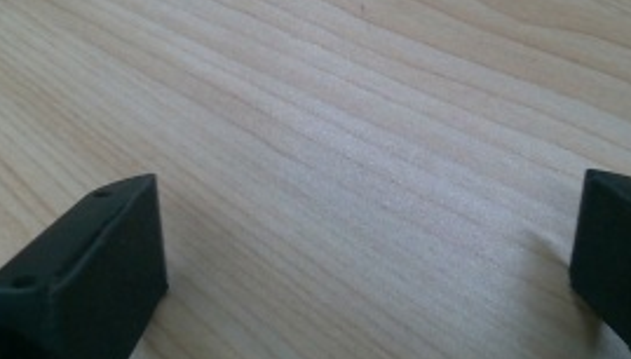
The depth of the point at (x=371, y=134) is 4.6 in.
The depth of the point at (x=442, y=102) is 4.8 in.
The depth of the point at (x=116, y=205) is 2.9 in.
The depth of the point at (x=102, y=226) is 2.7 in.
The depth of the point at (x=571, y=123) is 4.7 in.
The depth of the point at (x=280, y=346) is 3.8 in.
